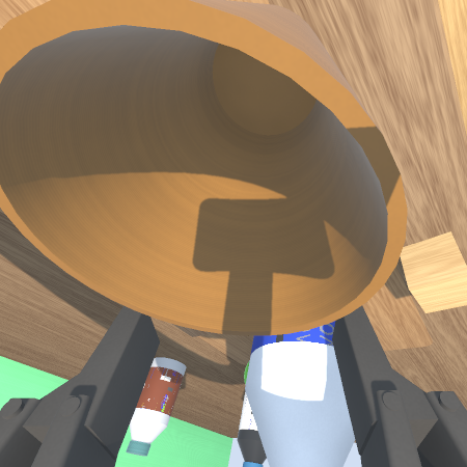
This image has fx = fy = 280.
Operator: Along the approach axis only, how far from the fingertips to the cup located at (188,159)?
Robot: 43 mm
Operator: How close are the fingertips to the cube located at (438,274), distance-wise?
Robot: 135 mm
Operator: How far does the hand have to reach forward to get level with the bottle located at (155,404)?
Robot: 129 mm
